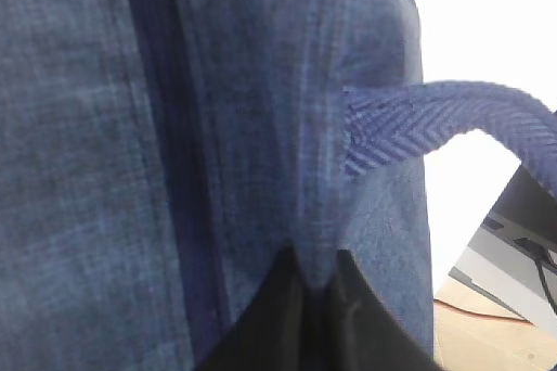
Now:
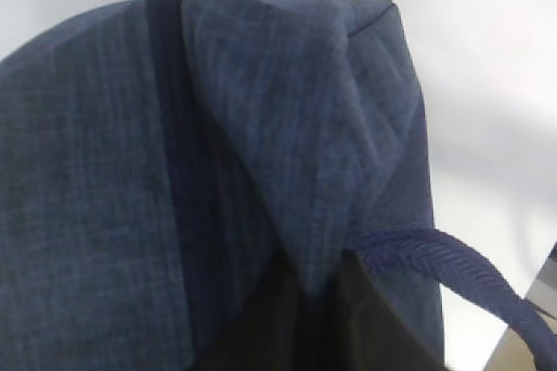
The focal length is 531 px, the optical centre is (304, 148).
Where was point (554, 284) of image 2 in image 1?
[492, 258]
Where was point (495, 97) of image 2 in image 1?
[467, 27]
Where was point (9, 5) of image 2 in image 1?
out of view
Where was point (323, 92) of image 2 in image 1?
out of view
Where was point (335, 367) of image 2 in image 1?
on the gripper
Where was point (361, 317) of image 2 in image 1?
on the gripper
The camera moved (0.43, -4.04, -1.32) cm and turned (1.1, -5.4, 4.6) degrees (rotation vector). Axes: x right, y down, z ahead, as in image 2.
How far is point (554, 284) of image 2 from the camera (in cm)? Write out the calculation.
Same point in image 1: (492, 258)
Lens distortion: small
With the camera's turn undone = (492, 258) rotated by (-1.1, 5.4, -4.6) degrees = (560, 255)
Shift in y = 255 - 284 = -29 px
Pixels from centre = 255 - 148 = 107 px
Depth = (focal length * move down - pixels from centre * move ahead) / shift = (531 * (-4.04) - 107 * (-1.32)) / (-29) = (-2145.24 - (-141.24)) / (-29) = -2004 / (-29) = 69.1 cm
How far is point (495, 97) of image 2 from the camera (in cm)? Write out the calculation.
Same point in image 1: (467, 27)
Lens distortion: small
With the camera's turn undone = (467, 27) rotated by (-1.1, 5.4, -4.6) degrees = (512, 19)
Shift in y = 19 - 97 = -78 px
Pixels from centre = 19 - 148 = -129 px
Depth = (focal length * move down - pixels from centre * move ahead) / shift = (531 * (-4.04) - (-129) * (-1.32)) / (-78) = (-2145.24 - 170.28) / (-78) = -2315.52 / (-78) = 29.7 cm
